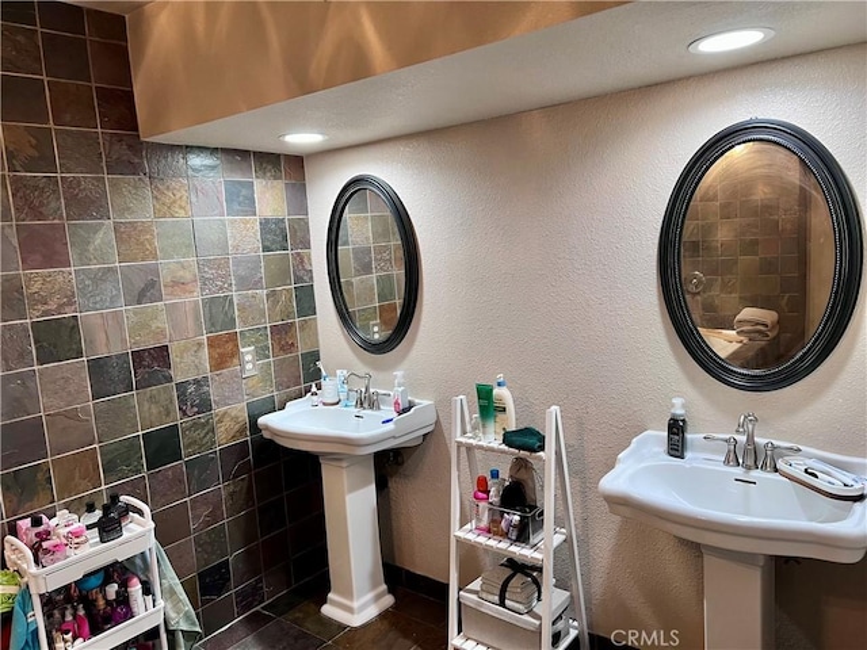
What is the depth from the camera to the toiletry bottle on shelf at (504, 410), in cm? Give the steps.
Edge pixels: (498, 374), (501, 438)
Actual size across the view ≈ 22.3 cm
Size in pixels = √((501 - 498)² + (438 - 374)²) = 64 px
Focal length ≈ 600 px
Distance from the camera = focal length · actual size / size in pixels = 600 · 22.3 / 64 = 209.1 cm
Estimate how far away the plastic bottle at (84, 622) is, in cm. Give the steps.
Edge pixels: (79, 603), (84, 640)
Actual size across the view ≈ 11.7 cm
Size in pixels = √((84 - 79)² + (640 - 603)²) = 37 px
Distance from the camera = focal length · actual size / size in pixels = 600 · 11.7 / 37 = 189.7 cm
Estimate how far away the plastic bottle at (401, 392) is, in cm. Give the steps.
Edge pixels: (399, 371), (401, 414)
Actual size across the view ≈ 18.0 cm
Size in pixels = √((401 - 399)² + (414 - 371)²) = 43 px
Distance from the camera = focal length · actual size / size in pixels = 600 · 18.0 / 43 = 251.2 cm
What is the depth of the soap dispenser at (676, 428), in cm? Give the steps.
Edge pixels: (678, 397), (676, 458)
Actual size across the view ≈ 19.0 cm
Size in pixels = √((678 - 676)² + (458 - 397)²) = 61 px
Distance from the camera = focal length · actual size / size in pixels = 600 · 19.0 / 61 = 186.9 cm
